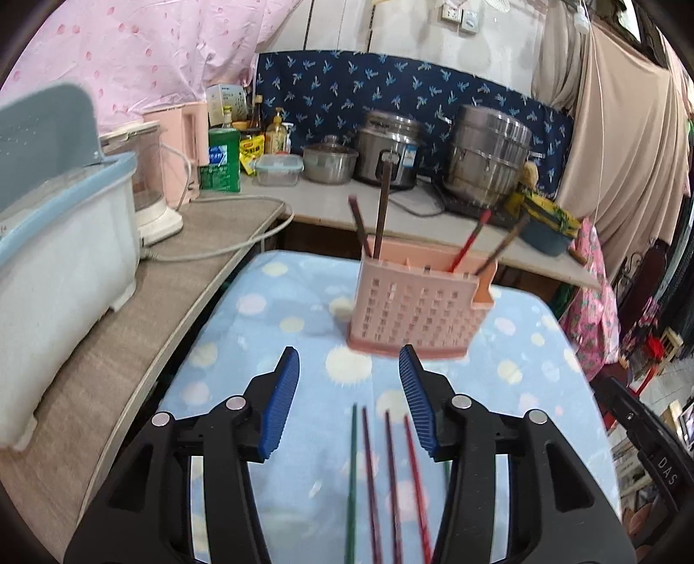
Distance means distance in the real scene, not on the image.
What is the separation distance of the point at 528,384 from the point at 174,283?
1.816 ft

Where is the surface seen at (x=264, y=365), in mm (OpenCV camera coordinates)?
(-107, 107, 318)

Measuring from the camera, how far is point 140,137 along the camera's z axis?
30.4cm

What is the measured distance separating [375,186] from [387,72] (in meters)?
0.512

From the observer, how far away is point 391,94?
874 mm

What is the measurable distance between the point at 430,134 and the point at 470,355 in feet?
3.124

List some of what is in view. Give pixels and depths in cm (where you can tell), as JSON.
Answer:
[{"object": "grey counter", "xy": [129, 347], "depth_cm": 22.4}, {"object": "pink slotted utensil holder", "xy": [412, 303], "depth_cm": 30.4}, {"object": "cable", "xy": [226, 250]}, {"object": "pink kettle", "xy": [190, 143], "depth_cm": 45.6}, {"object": "blue spotted cloth", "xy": [269, 313], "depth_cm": 39.4}]

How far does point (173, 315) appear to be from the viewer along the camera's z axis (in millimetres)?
278

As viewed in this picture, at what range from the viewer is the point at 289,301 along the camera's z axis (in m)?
0.422

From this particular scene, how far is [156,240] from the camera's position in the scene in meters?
0.384

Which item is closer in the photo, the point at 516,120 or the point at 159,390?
the point at 159,390

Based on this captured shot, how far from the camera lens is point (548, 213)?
622 millimetres

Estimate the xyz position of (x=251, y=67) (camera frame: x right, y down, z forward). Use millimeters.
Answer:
(-409, -902, 800)

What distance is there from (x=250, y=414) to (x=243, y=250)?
0.389 meters

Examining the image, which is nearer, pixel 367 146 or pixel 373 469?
pixel 373 469

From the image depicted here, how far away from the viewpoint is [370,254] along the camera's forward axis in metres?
0.284

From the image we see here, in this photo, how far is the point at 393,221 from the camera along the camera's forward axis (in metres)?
0.655

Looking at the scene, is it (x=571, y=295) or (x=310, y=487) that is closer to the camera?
(x=310, y=487)
